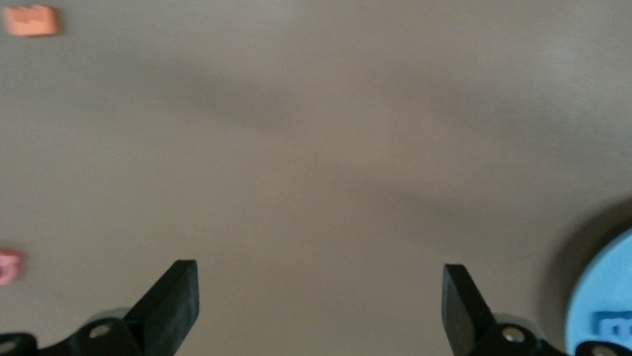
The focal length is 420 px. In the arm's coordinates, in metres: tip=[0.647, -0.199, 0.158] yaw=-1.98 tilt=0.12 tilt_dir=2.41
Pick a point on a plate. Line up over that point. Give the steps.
Plate: pixel (606, 288)
Spot straight below the gripper: (341, 165)
Offset right in the image ≈ 0.208 m
Offset up in the image ≈ -0.103 m
Image right, in the arm's axes = (cos(yaw), sin(yaw)) = (cos(-1.98), sin(-1.98)) = (-0.398, -0.917)
Image up, in the arm's axes = (-sin(yaw), cos(yaw)) = (0.917, -0.398)
Move = offset right × image right + offset up × image up = 0.208 × (-0.398, -0.917) + (-0.103) × (0.917, -0.398) = (-0.177, -0.150) m
New position = tip + move = (0.647, -0.199) + (-0.177, -0.150) = (0.470, -0.349) m
Length of the move = √((-0.177)² + (-0.150)²) = 0.232 m
Lined up to begin with (within 0.02 m)? 0.232 ≥ 0.02, so no
